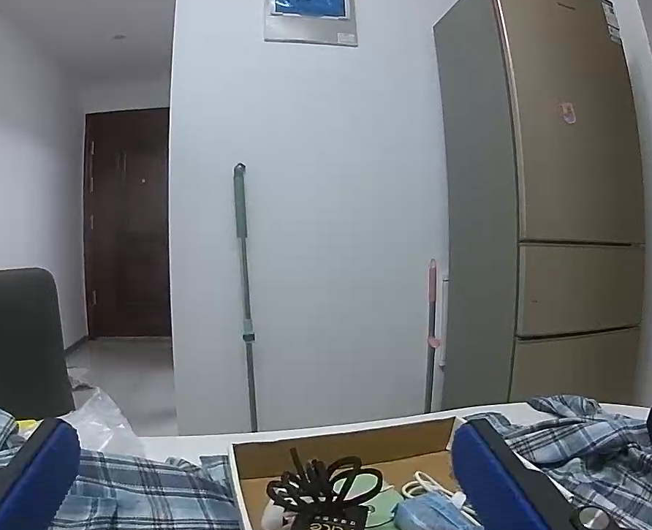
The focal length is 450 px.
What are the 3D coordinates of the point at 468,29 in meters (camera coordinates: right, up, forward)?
(0.465, 0.735, 1.224)

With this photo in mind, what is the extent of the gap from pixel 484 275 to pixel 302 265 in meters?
0.575

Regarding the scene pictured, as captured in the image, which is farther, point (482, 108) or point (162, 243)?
point (162, 243)

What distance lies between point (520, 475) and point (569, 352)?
1.225 metres

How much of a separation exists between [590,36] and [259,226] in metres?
1.236

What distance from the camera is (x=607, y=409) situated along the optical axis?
1.738 feet

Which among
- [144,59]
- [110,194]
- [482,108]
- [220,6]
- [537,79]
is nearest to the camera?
[537,79]

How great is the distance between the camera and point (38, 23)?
2.201 meters

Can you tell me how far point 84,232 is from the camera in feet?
12.098

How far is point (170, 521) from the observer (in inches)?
10.86

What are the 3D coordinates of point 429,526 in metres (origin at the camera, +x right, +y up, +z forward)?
(0.080, -0.184, 0.276)

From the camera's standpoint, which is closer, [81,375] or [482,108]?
[482,108]

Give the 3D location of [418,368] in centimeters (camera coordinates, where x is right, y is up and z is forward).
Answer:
(33.4, -36.2, 154.5)

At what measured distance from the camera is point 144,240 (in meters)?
3.776

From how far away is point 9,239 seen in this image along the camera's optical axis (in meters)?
2.281

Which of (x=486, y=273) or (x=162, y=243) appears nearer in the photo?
(x=486, y=273)

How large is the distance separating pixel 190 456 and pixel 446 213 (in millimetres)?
1302

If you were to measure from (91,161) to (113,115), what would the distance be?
0.480m

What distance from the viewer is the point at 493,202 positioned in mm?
1211

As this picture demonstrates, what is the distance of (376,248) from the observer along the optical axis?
149.5cm

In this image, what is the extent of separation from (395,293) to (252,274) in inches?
19.01

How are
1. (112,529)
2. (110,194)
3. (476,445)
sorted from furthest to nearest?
(110,194) > (112,529) > (476,445)

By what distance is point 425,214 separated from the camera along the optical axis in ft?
4.999
